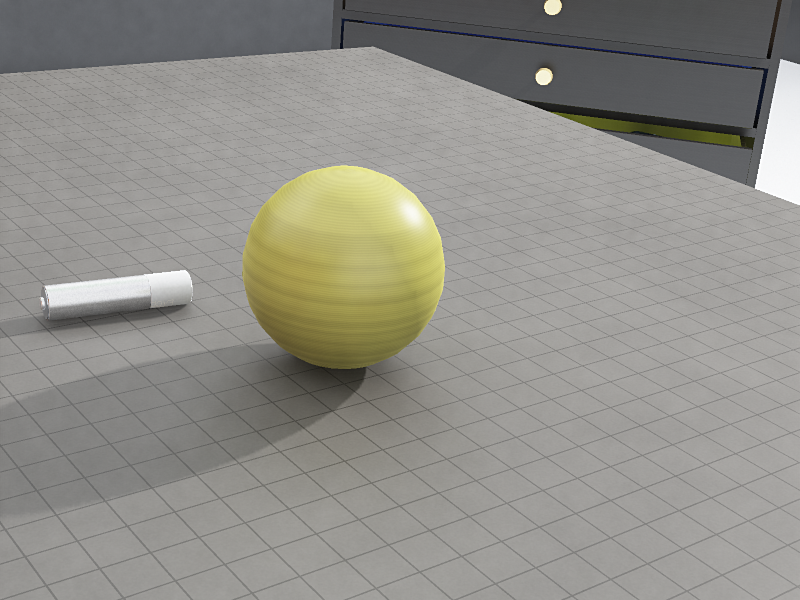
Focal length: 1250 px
Roughly how far is point column 385, row 296 from the battery at column 115, row 295 in the actual scene? Give it in centimetres. Round it.
9
Depth to the battery at column 115, row 295, please. Give it in centimetres. Round it.
37
Depth to point column 345, row 178, please. Give it in centimetres. Round it.
34
How far are the ball at column 343, row 267 and point column 548, row 187 from each other? Give it in centimetres. Round it.
22
Give an estimate of the distance between point column 536, row 465 and point column 374, row 174. Give it in centimetres. Round it.
9
i need the depth for the ball at column 343, row 267
Give it in centimetres. Round it.
32
please estimate depth for point column 385, row 296
Give it in centimetres. Round it.
33
